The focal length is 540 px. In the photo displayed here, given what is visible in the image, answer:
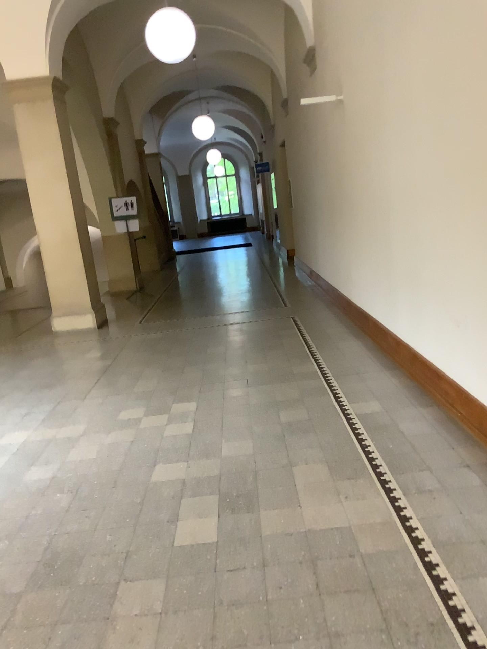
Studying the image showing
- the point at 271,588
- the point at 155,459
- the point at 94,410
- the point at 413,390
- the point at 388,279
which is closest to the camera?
the point at 271,588

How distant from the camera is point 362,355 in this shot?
4.84 metres

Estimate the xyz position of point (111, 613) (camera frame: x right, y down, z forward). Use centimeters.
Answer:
(-50, 112, 204)

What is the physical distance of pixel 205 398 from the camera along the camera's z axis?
4.22m

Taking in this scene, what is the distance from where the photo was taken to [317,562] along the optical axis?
219 centimetres

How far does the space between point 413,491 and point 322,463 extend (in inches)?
21.7

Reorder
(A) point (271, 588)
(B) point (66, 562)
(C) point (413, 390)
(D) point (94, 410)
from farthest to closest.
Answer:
1. (D) point (94, 410)
2. (C) point (413, 390)
3. (B) point (66, 562)
4. (A) point (271, 588)

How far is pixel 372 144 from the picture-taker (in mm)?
4477

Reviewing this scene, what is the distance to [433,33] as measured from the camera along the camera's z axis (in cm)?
308

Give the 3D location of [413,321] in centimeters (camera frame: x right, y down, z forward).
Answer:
(127, 3, 400)

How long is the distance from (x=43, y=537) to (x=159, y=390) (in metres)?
1.96

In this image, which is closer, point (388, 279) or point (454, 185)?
point (454, 185)

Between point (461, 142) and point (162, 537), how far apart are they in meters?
2.52

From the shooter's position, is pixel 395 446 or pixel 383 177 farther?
pixel 383 177

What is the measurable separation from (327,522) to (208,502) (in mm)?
629

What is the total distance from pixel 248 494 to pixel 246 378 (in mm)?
1863

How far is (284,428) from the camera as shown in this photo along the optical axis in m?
3.52

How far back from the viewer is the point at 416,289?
384cm

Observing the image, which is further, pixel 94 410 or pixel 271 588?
pixel 94 410

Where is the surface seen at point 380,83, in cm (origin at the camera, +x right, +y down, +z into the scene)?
(106, -179, 412)

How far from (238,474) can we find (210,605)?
99 centimetres

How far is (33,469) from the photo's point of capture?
332 cm

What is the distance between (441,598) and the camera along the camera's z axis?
1929 millimetres
